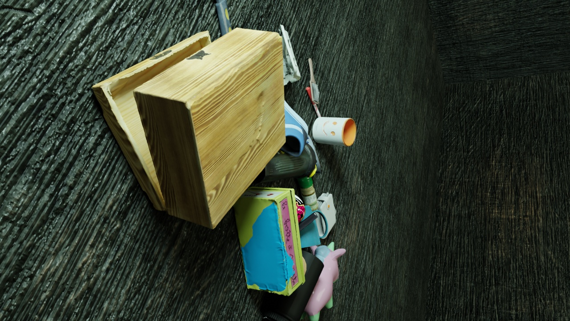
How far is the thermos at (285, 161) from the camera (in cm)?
97.9
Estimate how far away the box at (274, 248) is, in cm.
89.0
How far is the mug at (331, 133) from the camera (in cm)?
121.4
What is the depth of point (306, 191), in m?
1.12
